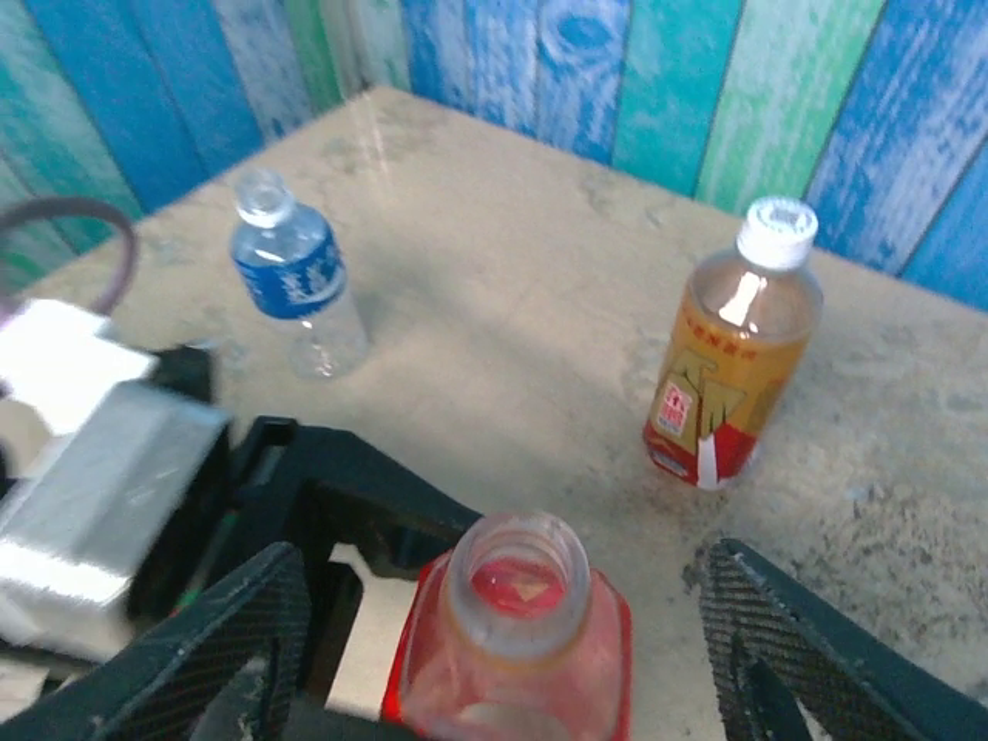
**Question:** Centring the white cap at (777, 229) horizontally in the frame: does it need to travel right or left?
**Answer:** Left

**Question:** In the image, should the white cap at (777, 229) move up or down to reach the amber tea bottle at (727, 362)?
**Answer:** Down

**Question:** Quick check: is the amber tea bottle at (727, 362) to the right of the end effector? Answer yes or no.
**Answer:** Yes

